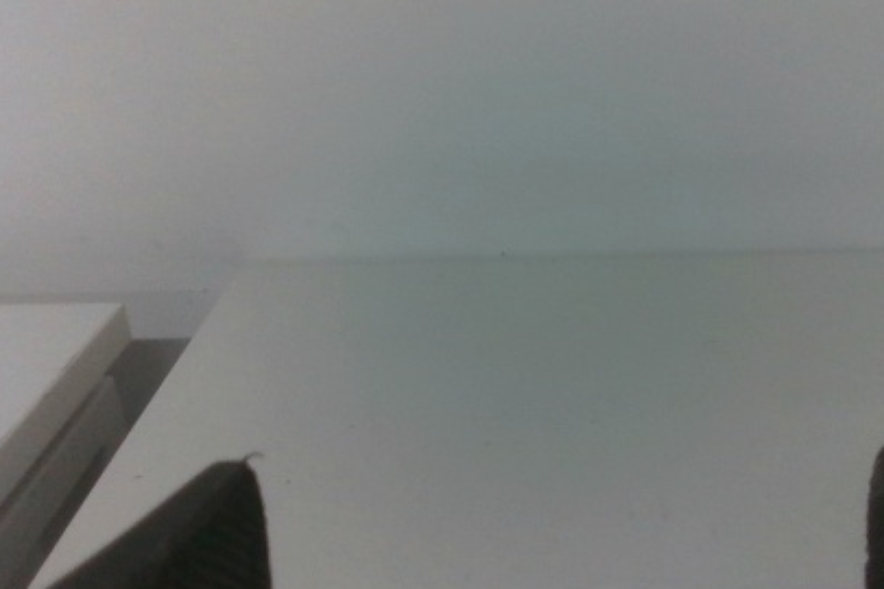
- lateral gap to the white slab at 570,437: 1.4 cm to the right
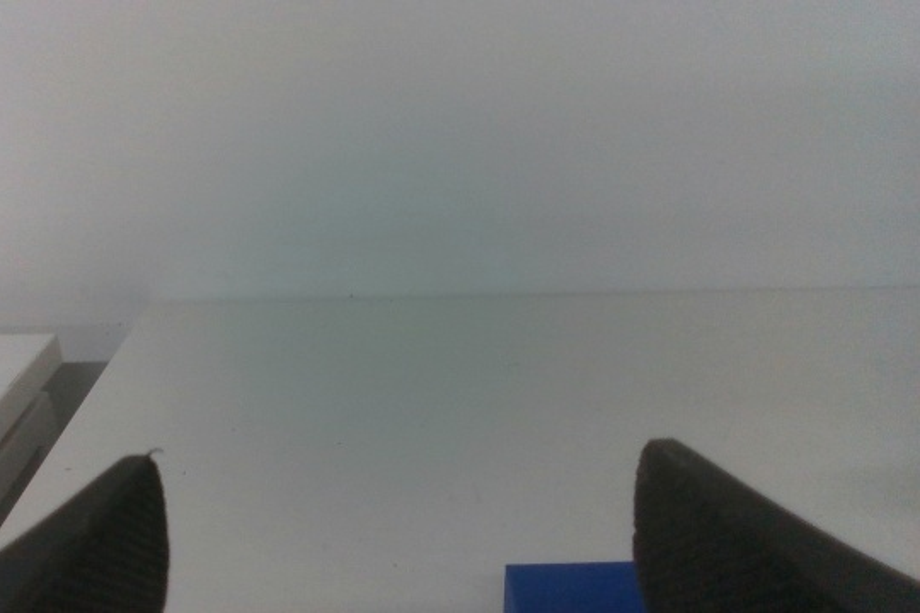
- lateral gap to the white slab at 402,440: 1.4 cm to the right
